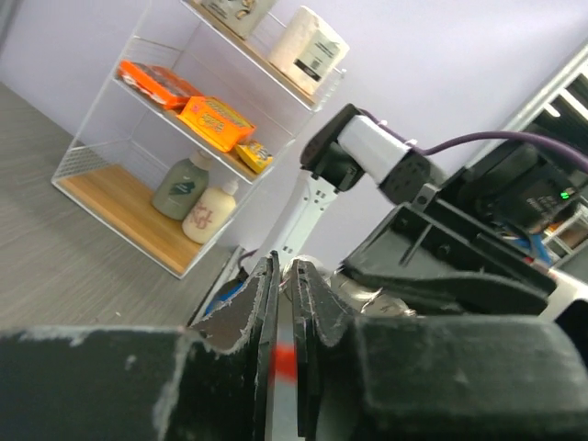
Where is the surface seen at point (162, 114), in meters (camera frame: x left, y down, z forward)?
(0.216, -0.176, 0.586)

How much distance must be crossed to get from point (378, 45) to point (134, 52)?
17.98 inches

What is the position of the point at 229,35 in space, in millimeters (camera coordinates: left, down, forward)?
(100, -285, 547)

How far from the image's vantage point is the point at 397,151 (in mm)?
380

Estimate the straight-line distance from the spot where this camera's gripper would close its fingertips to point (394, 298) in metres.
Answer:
0.062

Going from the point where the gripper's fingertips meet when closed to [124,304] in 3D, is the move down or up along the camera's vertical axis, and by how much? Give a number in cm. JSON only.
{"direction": "down", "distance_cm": 11.2}

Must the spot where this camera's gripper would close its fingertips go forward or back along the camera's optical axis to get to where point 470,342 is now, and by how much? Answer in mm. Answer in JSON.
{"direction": "back", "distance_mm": 115}

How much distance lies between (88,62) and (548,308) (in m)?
0.923

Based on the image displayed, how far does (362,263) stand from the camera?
177 millimetres

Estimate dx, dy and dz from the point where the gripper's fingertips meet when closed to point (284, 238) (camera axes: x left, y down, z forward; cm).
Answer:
(1.3, 0.7, 41.7)

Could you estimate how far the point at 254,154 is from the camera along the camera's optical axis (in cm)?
63.0

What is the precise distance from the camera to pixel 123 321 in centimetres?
54.1

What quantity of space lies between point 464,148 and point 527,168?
0.576 m

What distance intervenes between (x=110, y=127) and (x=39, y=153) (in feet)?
0.518

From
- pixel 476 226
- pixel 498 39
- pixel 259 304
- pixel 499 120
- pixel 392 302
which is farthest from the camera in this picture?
pixel 499 120

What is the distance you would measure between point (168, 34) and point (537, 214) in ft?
2.428

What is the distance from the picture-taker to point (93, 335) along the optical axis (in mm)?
34

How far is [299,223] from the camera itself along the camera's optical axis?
22.24 inches

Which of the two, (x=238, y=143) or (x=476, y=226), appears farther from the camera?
(x=238, y=143)

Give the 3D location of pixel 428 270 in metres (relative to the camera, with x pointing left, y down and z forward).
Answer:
(-0.073, 0.027, 0.197)

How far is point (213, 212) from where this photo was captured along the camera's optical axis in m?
0.771

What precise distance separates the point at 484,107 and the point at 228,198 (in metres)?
0.568

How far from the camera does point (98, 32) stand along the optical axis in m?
0.763

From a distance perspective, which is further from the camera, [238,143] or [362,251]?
[238,143]

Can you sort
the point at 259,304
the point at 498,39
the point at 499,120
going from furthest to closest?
1. the point at 499,120
2. the point at 498,39
3. the point at 259,304

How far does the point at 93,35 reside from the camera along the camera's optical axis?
30.17 inches

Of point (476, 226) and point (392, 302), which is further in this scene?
point (476, 226)
